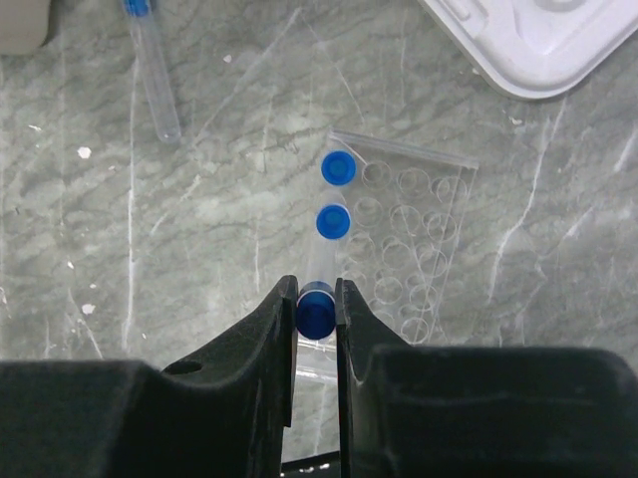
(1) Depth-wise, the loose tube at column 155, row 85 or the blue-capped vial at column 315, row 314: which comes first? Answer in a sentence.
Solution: In this photo, of the loose tube at column 155, row 85 and the blue-capped vial at column 315, row 314, the one closer to the camera is the blue-capped vial.
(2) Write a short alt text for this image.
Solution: A robot gripper holding a blue-capped tube at a clear rack on a grey marbled surface.
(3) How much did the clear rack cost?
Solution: I can't tell its price from the photo.
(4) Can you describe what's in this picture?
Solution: Your black gripper is holding a blue-capped clear tube over a transparent rack with two more blue-capped tubes in it, while another tube lies on the grey marbled surface and part of a white plastic object shows at the top right.
